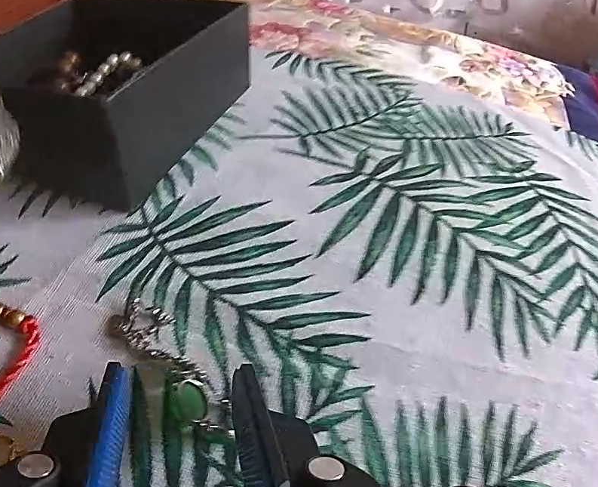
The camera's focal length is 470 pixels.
The distance from the camera to point (478,292) minus the distance to point (337,365) comes out to 28 mm.
The distance separating point (44,158) and point (289,379) is roughly 144 mm.
As far as I can tell, point (503,482) is 124 mm from the camera.
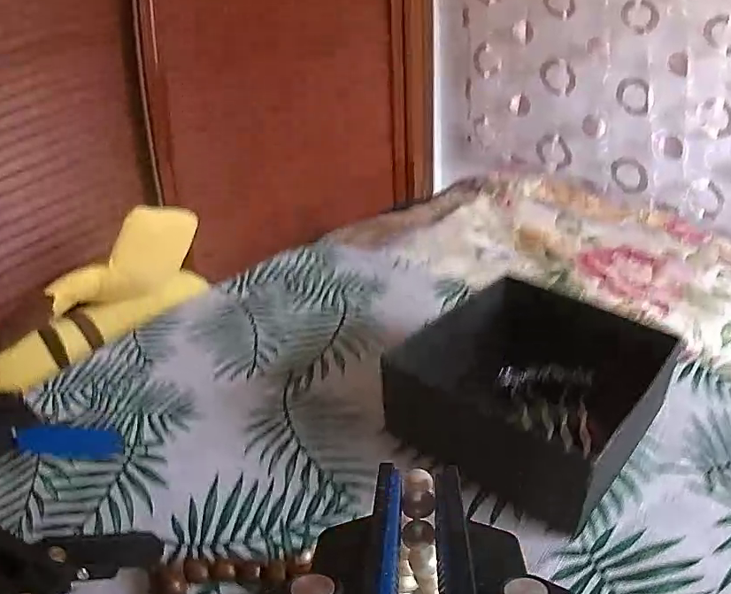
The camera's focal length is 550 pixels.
The distance from the camera to point (135,135) minus the distance to point (146,301) comes out to 199 mm.
The distance separating point (135,135) and point (10,76) is roughly 273 mm.
As far as I can tell, point (603,386) is 311 mm from the camera.
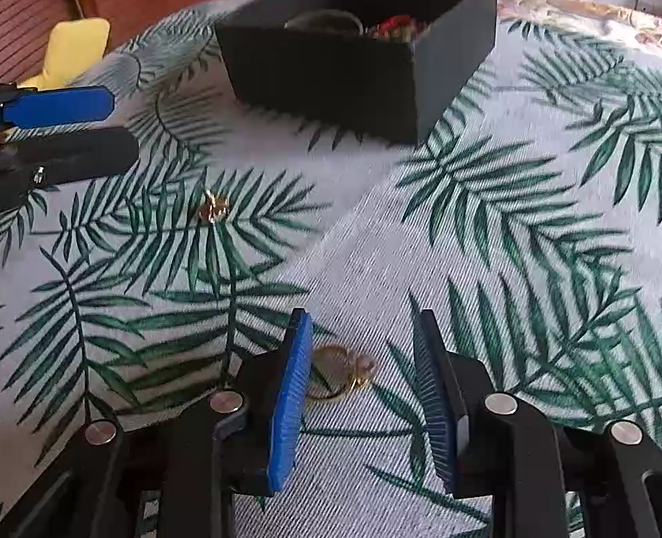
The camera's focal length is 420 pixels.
The distance separating point (462,318) and point (350,337) is roughly 39 mm.
As far as I can tell, point (350,337) is 144 mm from the camera.
